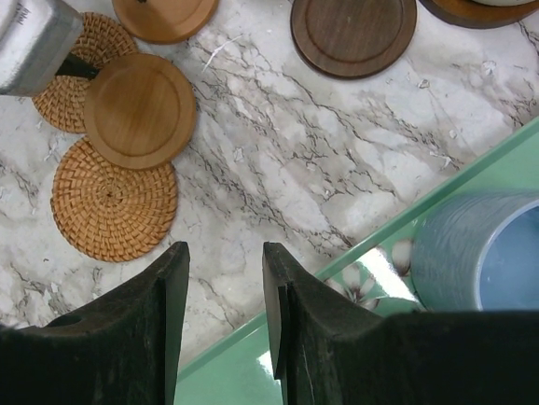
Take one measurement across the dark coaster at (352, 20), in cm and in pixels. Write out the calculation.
True span ≈ 8.8 cm
Edges: (291, 28), (414, 28)
Apparent span = 414 - 291 = 123 px
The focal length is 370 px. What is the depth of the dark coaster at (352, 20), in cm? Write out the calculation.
Distance from the camera = focal length · true span / apparent span = 370 · 8.8 / 123 = 26.5 cm
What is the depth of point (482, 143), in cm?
26.0
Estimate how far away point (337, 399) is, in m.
0.056
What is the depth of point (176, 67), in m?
0.284
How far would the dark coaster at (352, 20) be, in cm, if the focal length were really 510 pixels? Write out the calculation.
Distance from the camera = focal length · true span / apparent span = 510 · 8.8 / 123 = 36.5 cm
